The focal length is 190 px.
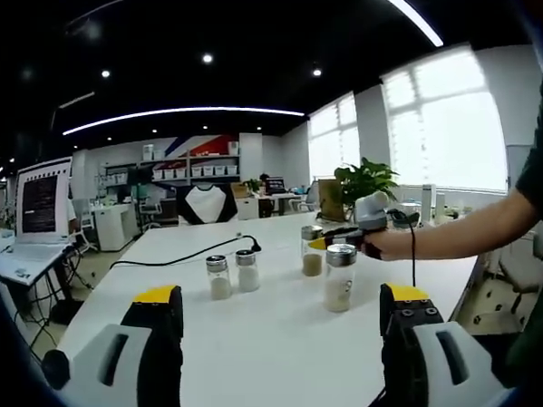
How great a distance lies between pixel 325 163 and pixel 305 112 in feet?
4.461

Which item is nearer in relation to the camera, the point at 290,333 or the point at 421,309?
the point at 421,309

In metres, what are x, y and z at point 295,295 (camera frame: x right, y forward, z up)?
(0.050, 0.368, -0.194)

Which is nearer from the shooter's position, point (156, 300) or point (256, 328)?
point (156, 300)

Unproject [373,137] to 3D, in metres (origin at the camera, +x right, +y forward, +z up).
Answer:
(1.563, 2.526, 1.035)

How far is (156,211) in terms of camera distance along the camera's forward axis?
4.030m

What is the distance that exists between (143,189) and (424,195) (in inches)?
166.71

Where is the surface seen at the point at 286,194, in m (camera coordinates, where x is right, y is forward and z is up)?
(0.279, 3.443, 0.165)

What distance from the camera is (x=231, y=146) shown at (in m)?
5.133

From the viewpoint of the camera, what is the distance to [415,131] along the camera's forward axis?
1838mm

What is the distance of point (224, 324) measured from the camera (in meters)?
0.275

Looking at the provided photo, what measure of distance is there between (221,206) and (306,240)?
106.1cm

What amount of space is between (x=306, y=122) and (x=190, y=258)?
4565 mm

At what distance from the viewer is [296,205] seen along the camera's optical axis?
3109 millimetres

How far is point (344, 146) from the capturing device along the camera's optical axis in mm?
3292

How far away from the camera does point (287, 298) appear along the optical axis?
1.175 feet

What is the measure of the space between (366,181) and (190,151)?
5.174m

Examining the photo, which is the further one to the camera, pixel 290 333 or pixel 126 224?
pixel 126 224

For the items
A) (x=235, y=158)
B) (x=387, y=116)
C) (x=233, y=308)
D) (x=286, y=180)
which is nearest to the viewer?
(x=233, y=308)

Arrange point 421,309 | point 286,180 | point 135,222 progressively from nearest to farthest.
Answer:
point 421,309 < point 135,222 < point 286,180

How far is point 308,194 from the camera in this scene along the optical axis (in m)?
3.125

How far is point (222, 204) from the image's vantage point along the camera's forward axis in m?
1.407

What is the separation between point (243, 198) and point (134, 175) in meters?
2.352
